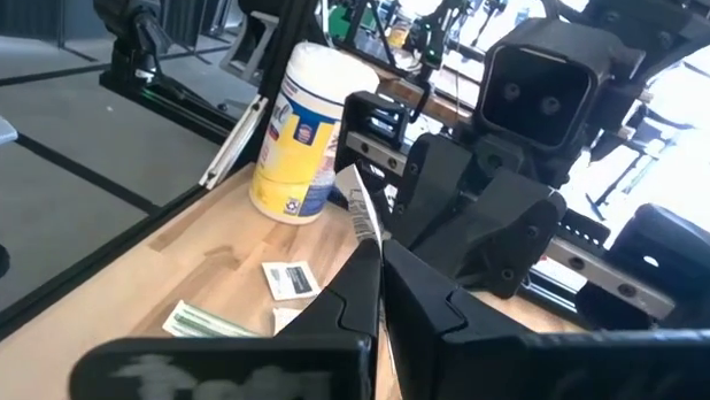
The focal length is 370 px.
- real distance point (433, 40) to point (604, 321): 67.4 in
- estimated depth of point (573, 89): 6.1 in
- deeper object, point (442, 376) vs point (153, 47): Point (153, 47)
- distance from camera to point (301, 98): 16.2 in
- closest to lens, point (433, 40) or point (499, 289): Point (499, 289)
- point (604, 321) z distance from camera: 6.8 in
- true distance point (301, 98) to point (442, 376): 15.2 in
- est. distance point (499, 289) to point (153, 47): 25.1 in
